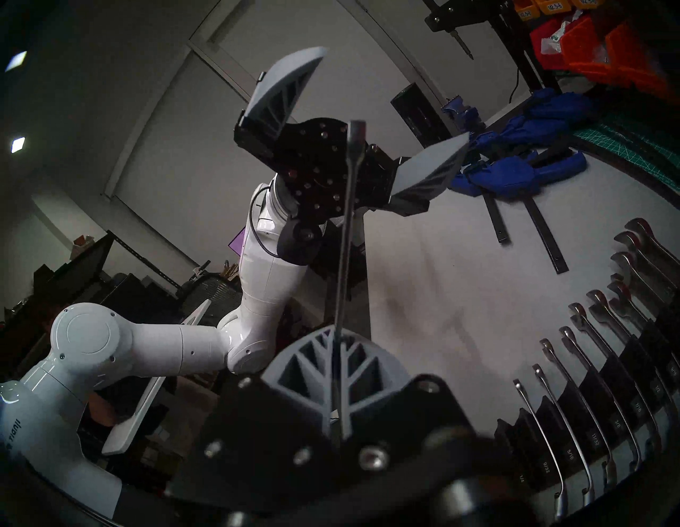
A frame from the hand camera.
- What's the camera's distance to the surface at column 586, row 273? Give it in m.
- 0.212 m.
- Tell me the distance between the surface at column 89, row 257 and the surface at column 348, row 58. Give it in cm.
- 238.8 cm.
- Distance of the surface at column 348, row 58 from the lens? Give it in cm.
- 175.5 cm.
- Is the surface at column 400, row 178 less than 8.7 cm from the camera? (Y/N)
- N.
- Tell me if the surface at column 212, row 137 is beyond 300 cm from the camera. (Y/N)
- N.
